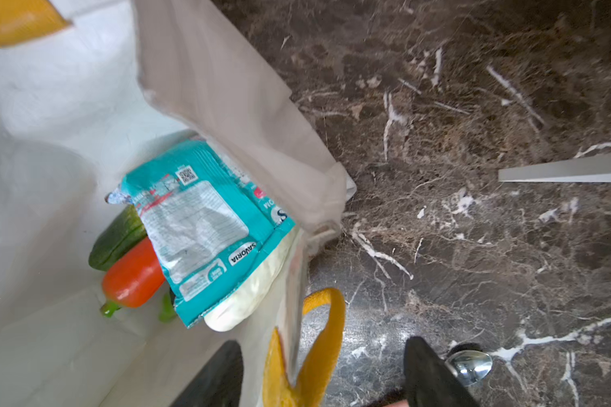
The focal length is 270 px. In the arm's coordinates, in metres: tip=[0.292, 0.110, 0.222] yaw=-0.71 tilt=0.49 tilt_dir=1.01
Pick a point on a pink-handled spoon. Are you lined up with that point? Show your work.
Pink-handled spoon: pixel (467, 367)
Where the gripper would land: (336, 250)
Gap right in the picture ≈ 0.139 m
Gap up in the picture ≈ -0.115 m
Picture right, in the arm's axes = (cos(yaw), sin(yaw)) = (cos(-0.71), sin(-0.71)) = (0.758, -0.652)
Picture up, in the arm's axes = (-sin(yaw), cos(yaw)) = (0.652, 0.758)
Move = gap right × picture right + gap up × picture up = 0.139 × (0.758, -0.652) + (-0.115) × (0.652, 0.758) = (0.030, -0.178) m
New position = tip + move = (0.292, 0.110) + (0.030, -0.178) = (0.322, -0.068) m
Length of the move = √(0.030² + (-0.178)²) = 0.181 m
Lined up (within 0.02 m)? 0.181 ≥ 0.02, so no
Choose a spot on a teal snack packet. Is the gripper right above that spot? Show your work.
Teal snack packet: pixel (197, 226)
Where the gripper would land: (336, 250)
Gap right in the picture ≈ -0.096 m
Gap up in the picture ≈ 0.033 m
Picture right, in the arm's axes = (cos(yaw), sin(yaw)) = (cos(-0.71), sin(-0.71)) = (0.758, -0.652)
Picture up, in the arm's axes = (-sin(yaw), cos(yaw)) = (0.652, 0.758)
Move = gap right × picture right + gap up × picture up = -0.096 × (0.758, -0.652) + 0.033 × (0.652, 0.758) = (-0.051, 0.088) m
New position = tip + move = (0.292, 0.110) + (-0.051, 0.088) = (0.241, 0.198) m
Length of the move = √((-0.051)² + 0.088²) = 0.102 m
Lined up (within 0.02 m)? 0.102 ≥ 0.02, so no
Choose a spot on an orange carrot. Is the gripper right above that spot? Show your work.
Orange carrot: pixel (132, 281)
Where the gripper would land: (336, 250)
Gap right in the picture ≈ -0.170 m
Gap up in the picture ≈ -0.012 m
Picture right, in the arm's axes = (cos(yaw), sin(yaw)) = (cos(-0.71), sin(-0.71)) = (0.758, -0.652)
Picture up, in the arm's axes = (-sin(yaw), cos(yaw)) = (0.652, 0.758)
Move = gap right × picture right + gap up × picture up = -0.170 × (0.758, -0.652) + (-0.012) × (0.652, 0.758) = (-0.137, 0.102) m
New position = tip + move = (0.292, 0.110) + (-0.137, 0.102) = (0.155, 0.212) m
Length of the move = √((-0.137)² + 0.102²) = 0.171 m
Lined up (within 0.02 m)? 0.171 ≥ 0.02, so no
